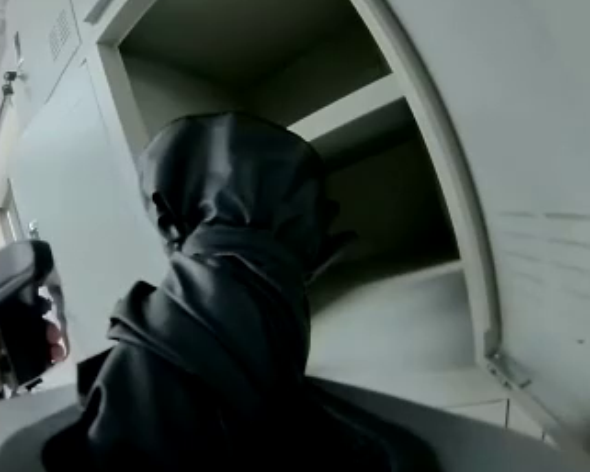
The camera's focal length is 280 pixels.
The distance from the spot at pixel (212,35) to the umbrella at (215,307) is 421 mm.
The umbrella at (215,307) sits 90 mm from the camera.
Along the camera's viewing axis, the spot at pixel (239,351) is 88 mm out.
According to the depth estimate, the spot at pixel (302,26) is 428 mm from the camera.
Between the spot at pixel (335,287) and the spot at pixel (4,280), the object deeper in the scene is the spot at pixel (335,287).
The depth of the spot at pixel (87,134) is 268 mm.
